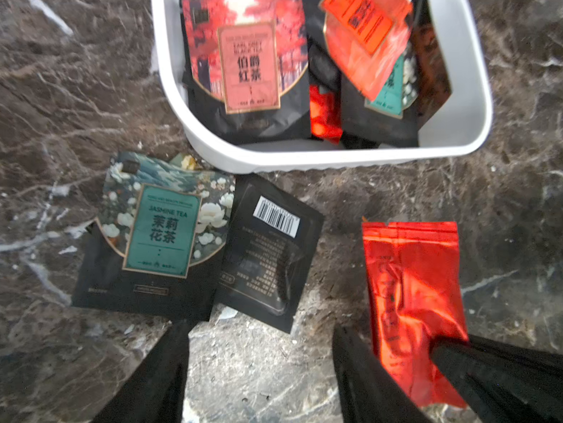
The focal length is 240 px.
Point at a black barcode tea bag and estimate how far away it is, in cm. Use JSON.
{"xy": [276, 225], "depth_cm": 18.4}
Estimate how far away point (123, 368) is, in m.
0.145
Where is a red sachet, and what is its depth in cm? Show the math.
Location: (413, 252)
Endpoints: (371, 319), (463, 310)
Apparent span = sqrt((463 - 371)**2 + (319 - 310)**2) = 92 px
True span ~ 4.5 cm
Depth = focal length * true span / apparent span = 240 * 4.5 / 92 = 11.7 cm
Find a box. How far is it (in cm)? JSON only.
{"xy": [453, 133], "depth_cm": 19.7}
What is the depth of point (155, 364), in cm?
7.3
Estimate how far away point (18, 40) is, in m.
0.154
